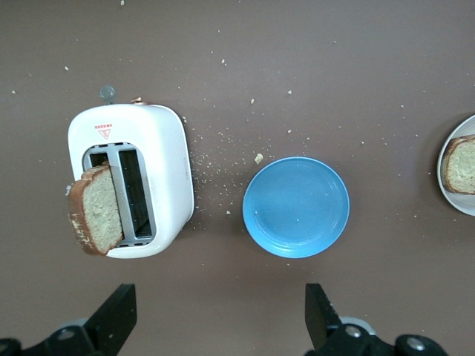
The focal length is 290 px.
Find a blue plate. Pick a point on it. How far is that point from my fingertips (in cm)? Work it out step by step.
Where the fingertips would meet: pixel (221, 289), depth ≈ 16.4 cm
Blue plate: pixel (295, 207), depth ≈ 55.5 cm
Ahead = object depth − fingertip depth = 55.5 − 16.4 = 39.1 cm
Right of the fingertips ≈ 11.8 cm
Down from the fingertips ≈ -1.2 cm
Distance = √(ahead² + right² + down²) = √(39.1² + 11.8² + (-1.2)²) = 40.9 cm
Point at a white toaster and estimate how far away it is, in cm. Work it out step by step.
Position in the image: (141, 139)
Edge pixels: (120, 104), (147, 256)
Span in pixels = √((147 − 120)² + (256 − 104)²) = 154 px
Real span ≈ 21.6 cm
Distance from the camera = focal length × real span / span in pixels = 290 × 21.6 / 154 = 40.7 cm
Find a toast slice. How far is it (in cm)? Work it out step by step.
Position in the image: (94, 218)
Edge pixels: (85, 171), (101, 255)
Span in pixels = √((101 − 85)² + (255 − 171)²) = 86 px
Real span ≈ 10.7 cm
Distance from the camera = focal length × real span / span in pixels = 290 × 10.7 / 86 = 36.1 cm
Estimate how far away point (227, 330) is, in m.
0.629
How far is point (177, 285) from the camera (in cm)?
61.0
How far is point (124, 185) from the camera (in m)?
0.402
